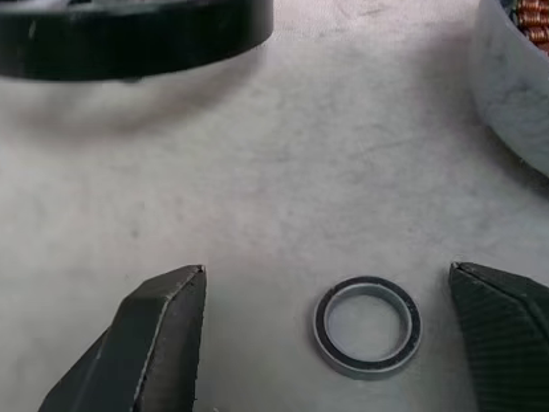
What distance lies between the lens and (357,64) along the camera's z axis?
0.502 feet

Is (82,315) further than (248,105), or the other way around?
(248,105)

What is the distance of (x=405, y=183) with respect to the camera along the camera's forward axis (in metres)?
0.12

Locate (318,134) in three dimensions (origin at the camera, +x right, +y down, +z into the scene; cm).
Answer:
(1.1, -1.8, 13.5)

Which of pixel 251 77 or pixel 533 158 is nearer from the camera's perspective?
pixel 533 158

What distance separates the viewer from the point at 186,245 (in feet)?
0.38

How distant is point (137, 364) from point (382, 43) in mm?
124

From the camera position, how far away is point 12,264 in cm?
11.6

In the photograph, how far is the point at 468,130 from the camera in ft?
0.43

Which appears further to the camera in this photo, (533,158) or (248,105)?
(248,105)

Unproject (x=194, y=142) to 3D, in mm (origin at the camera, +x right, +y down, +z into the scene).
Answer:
(-21, -16, 137)

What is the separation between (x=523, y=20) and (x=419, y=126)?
0.03 m

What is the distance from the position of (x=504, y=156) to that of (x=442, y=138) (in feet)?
0.05

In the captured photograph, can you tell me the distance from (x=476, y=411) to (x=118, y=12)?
0.10 meters

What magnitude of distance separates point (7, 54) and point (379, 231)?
0.09 metres

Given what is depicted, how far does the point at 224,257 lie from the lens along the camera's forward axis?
112 mm

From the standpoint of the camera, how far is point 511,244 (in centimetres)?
10.8

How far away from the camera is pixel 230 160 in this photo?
13.2 cm

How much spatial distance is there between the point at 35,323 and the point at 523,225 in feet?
0.34

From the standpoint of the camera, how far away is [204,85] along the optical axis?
6.01 inches

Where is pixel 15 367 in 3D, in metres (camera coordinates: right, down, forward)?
(-0.050, 0.031, 0.099)
